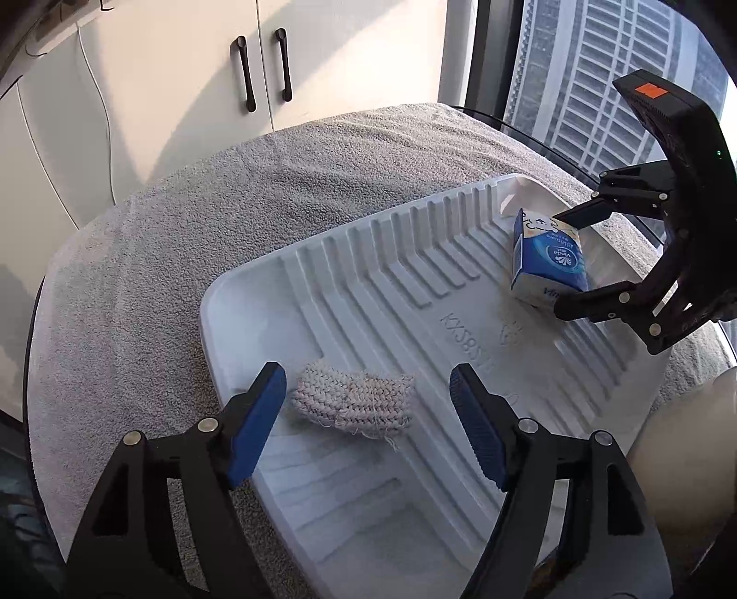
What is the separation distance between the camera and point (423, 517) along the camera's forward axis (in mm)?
96

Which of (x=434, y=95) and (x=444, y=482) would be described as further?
(x=434, y=95)

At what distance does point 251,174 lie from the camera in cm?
25.7

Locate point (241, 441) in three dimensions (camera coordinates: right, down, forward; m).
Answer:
(-0.035, 0.042, 0.067)

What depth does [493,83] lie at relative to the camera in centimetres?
47.0

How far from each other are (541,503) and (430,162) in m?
0.296

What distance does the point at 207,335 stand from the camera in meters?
0.115

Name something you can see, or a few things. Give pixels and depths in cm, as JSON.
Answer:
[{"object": "grey towel", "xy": [184, 239], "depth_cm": 20.2}, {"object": "small grey knitted cloth roll", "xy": [354, 403], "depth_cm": 10.7}, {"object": "white ribbed tray", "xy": [377, 276], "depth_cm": 17.6}, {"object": "blue Vinda tissue pack", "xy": [548, 262], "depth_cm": 15.0}]

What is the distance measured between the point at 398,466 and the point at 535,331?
11.3 centimetres

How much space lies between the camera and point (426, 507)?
99 mm

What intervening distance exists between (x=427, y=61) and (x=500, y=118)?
0.828 feet

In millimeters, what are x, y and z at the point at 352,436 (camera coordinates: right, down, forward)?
(-6, 66, 120)

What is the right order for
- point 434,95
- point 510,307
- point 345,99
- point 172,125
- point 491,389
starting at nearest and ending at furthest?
point 491,389 → point 510,307 → point 172,125 → point 345,99 → point 434,95

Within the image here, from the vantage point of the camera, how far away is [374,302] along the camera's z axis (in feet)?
0.542

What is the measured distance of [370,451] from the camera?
0.116 metres

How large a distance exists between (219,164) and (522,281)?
0.332 metres

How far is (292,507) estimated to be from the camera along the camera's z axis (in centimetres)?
8.1
